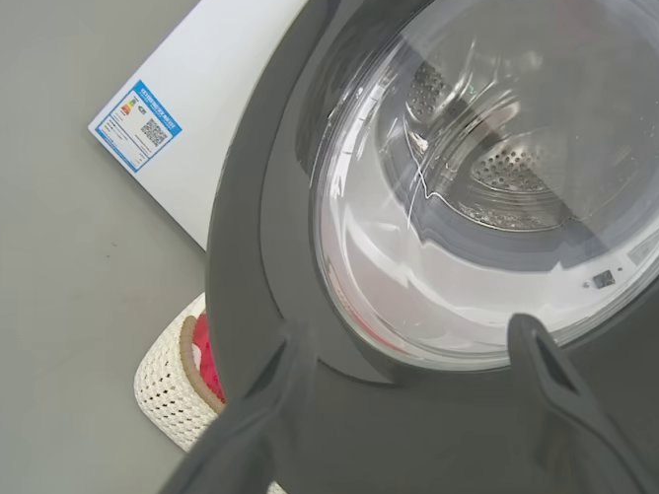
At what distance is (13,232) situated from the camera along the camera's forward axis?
0.554 metres

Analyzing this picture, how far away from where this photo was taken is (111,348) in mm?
579

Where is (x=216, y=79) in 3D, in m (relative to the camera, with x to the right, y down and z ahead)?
(-0.123, -0.188, 0.576)

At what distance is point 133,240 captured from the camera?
2.162 feet

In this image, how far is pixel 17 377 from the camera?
50.0 cm

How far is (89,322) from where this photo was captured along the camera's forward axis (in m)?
0.573

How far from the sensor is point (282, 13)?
0.508 meters

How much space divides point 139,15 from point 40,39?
0.189 metres

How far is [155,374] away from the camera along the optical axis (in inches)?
22.08

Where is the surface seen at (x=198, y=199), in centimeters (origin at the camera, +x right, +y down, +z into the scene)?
(-17.1, -6.2, 68.2)

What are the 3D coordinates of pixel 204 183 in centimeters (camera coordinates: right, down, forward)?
(-15.8, -8.1, 66.1)

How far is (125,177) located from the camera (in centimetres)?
68.6

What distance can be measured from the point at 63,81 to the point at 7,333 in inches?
13.25

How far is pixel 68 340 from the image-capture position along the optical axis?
54.9 cm
